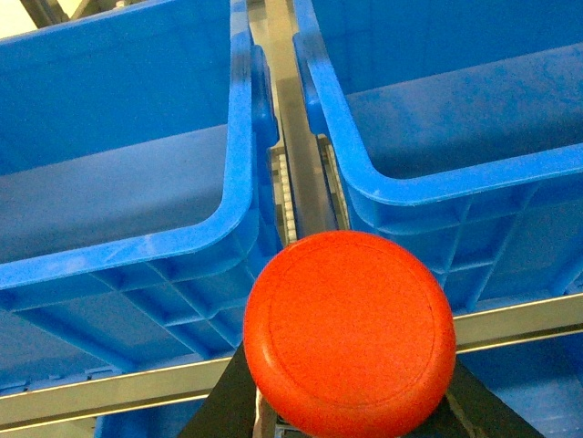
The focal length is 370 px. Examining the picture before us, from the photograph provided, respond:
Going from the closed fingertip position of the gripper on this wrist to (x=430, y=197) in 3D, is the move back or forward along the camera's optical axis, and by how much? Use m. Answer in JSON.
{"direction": "forward", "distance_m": 0.048}

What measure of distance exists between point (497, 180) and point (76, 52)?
0.427 meters

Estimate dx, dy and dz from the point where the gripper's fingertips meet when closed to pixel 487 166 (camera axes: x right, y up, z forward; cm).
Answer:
(6.9, 4.7, 5.4)

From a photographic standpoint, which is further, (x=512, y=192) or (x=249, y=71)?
(x=249, y=71)

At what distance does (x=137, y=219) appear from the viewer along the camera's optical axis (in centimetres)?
42.2

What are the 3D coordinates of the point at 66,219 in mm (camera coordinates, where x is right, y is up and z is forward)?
(-282, 8, 441)

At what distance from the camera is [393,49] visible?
0.426m

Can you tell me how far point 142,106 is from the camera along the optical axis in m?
0.444

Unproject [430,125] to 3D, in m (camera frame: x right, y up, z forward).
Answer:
(0.146, 0.114, 0.418)

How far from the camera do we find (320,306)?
6.2 cm

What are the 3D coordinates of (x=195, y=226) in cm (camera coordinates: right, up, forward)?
(-4.7, 0.0, 16.5)

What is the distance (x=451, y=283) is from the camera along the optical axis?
228 mm

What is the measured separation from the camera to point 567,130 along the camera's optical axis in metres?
0.385

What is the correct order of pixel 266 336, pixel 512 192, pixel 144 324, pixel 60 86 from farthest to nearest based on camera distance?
pixel 60 86 > pixel 144 324 > pixel 512 192 > pixel 266 336

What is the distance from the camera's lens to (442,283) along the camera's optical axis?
22.0 cm

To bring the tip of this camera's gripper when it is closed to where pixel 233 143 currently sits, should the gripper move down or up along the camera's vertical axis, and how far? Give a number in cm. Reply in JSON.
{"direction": "up", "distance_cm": 6.6}

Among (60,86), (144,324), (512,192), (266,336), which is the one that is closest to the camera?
(266,336)

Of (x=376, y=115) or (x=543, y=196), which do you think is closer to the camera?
(x=543, y=196)

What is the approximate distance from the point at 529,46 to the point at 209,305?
1.576ft

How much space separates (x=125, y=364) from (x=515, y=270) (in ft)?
0.907

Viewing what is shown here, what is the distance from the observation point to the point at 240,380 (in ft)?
0.228

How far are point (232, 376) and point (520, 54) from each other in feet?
1.748

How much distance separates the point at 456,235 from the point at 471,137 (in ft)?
0.877

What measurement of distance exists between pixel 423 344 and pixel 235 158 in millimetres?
150

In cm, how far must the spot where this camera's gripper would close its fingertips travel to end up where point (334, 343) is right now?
4.1

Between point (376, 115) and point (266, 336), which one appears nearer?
point (266, 336)

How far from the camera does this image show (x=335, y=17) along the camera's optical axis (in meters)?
0.387
